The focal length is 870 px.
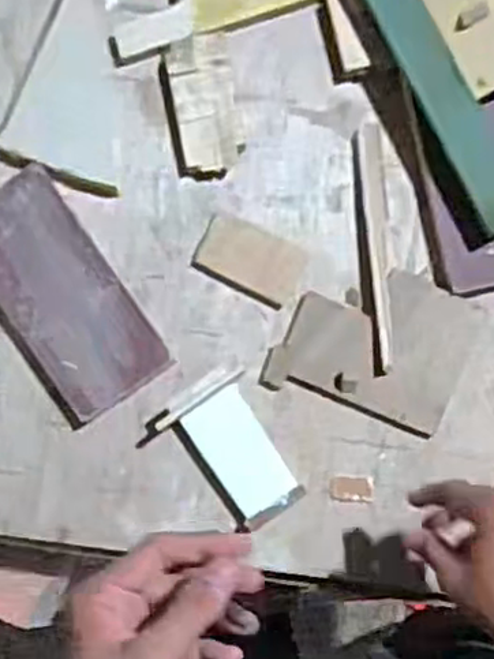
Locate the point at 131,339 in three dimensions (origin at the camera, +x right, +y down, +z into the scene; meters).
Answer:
(-0.094, 0.011, 0.714)

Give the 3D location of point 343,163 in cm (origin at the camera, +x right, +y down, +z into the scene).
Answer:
(7.9, -13.1, 75.0)

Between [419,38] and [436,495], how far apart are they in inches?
13.80

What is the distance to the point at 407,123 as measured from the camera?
0.734 m

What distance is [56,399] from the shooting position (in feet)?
2.329

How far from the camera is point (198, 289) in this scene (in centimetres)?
72.9

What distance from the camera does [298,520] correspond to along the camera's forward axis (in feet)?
2.300

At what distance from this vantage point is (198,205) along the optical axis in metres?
0.745

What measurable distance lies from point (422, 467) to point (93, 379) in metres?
0.278

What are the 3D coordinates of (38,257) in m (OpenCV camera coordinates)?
(-0.168, -0.054, 0.719)

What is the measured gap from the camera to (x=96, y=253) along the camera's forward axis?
0.725m

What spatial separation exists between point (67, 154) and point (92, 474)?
264 millimetres

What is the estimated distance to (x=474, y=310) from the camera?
2.347 feet

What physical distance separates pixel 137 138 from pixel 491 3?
0.291 meters

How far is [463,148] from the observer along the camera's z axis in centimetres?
70.1

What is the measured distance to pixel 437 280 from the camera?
72.7 cm

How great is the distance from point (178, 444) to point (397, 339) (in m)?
0.198

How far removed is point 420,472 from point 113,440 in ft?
0.838
